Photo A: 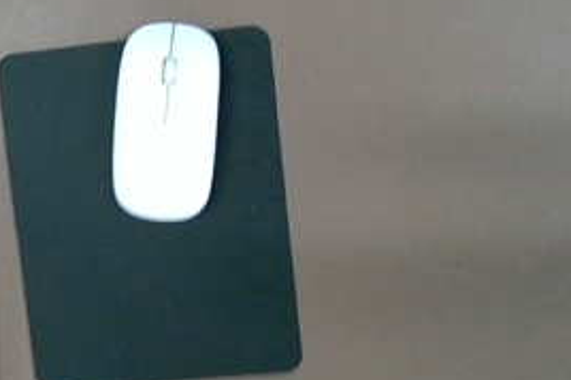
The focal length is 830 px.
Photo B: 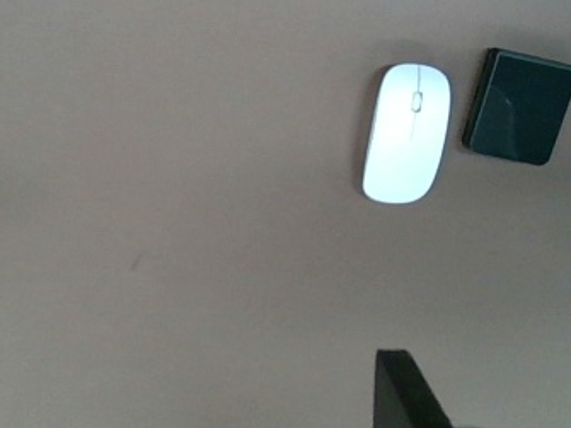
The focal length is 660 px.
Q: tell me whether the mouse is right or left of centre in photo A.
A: left
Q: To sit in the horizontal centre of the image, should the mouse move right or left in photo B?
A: left
